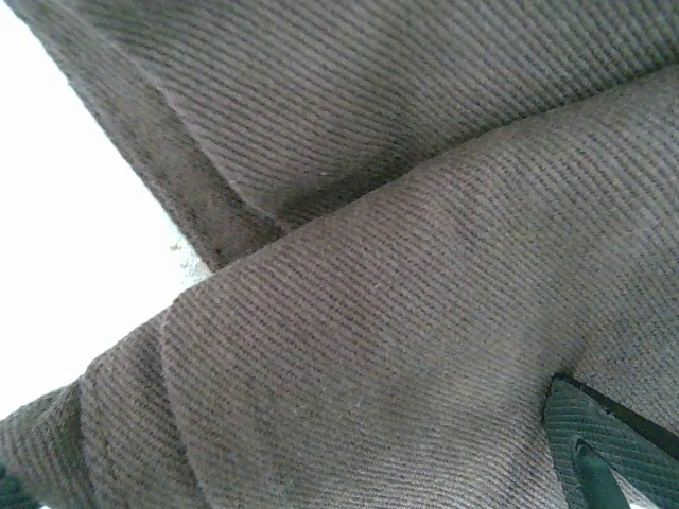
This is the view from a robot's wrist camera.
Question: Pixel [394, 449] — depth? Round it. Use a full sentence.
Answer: The distance between the lens and pixel [394, 449] is 8 cm.

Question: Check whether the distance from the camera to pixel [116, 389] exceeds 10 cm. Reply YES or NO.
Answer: NO

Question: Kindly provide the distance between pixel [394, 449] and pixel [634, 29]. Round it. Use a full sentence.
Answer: As the crow flies, pixel [394, 449] to pixel [634, 29] is 9 cm.

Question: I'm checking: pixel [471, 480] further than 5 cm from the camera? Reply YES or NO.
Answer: YES

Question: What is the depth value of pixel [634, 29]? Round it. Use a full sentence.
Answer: From the viewpoint of this photo, pixel [634, 29] is 7 cm away.

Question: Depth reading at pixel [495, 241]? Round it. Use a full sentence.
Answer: The estimated depth of pixel [495, 241] from the camera is 8 cm.

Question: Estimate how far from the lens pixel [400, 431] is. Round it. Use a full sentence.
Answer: Relative to the camera, pixel [400, 431] sits at a depth of 8 cm.

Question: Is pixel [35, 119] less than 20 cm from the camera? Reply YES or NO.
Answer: YES

